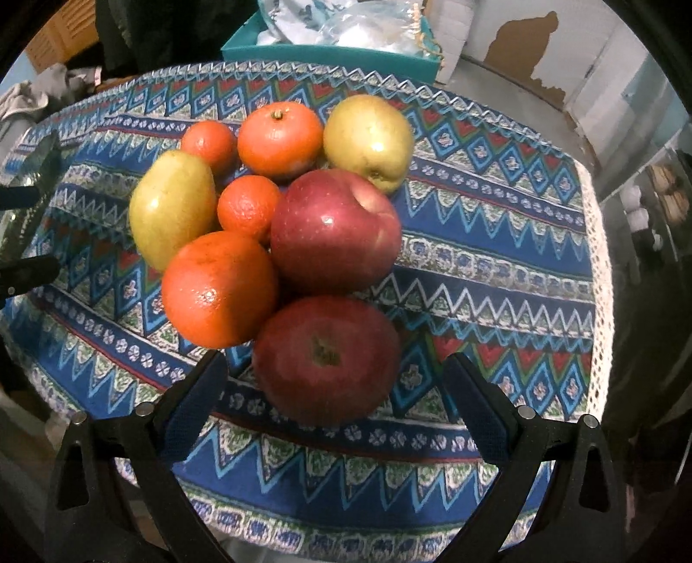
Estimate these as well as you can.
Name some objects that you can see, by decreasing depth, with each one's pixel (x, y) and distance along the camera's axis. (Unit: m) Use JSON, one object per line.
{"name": "teal box", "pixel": [418, 72], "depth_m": 0.299}
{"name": "orange fruit", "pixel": [213, 141], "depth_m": 0.160}
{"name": "orange fruit", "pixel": [280, 140], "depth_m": 0.154}
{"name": "orange fruit", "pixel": [247, 205], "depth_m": 0.148}
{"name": "yellow pear", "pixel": [364, 135], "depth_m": 0.140}
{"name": "yellow pear", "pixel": [173, 204], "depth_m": 0.130}
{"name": "red apple", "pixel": [333, 231], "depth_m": 0.120}
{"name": "orange fruit", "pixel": [219, 291], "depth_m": 0.113}
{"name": "red apple", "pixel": [322, 360], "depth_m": 0.104}

